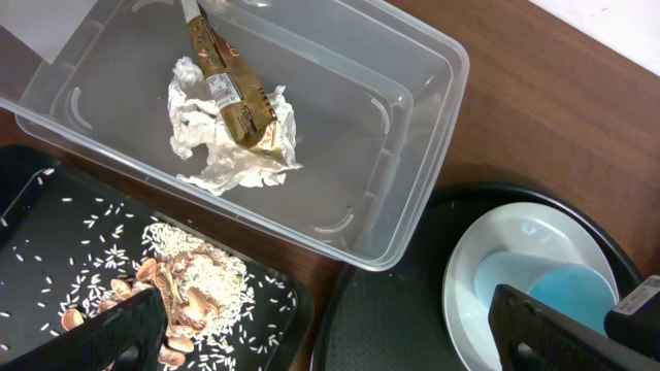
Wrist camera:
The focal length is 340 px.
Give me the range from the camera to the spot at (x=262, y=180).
Around 303 millimetres.
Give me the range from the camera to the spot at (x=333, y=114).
Around 337 millimetres.
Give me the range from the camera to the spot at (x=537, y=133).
Around 383 millimetres.
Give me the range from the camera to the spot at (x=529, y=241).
Around 344 millimetres.
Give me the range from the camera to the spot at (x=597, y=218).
Around 375 millimetres.
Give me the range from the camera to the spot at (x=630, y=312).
Around 147 millimetres.
